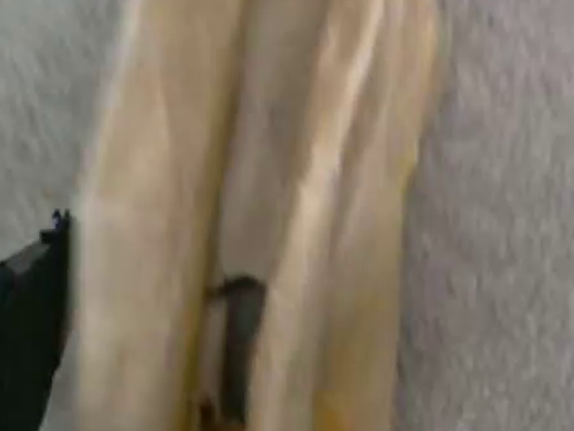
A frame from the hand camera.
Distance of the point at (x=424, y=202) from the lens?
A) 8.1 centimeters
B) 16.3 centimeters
B) 16.3 centimeters
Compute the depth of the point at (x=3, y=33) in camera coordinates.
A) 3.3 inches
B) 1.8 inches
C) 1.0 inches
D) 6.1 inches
D) 6.1 inches
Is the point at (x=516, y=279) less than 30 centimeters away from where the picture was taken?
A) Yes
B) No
A) Yes
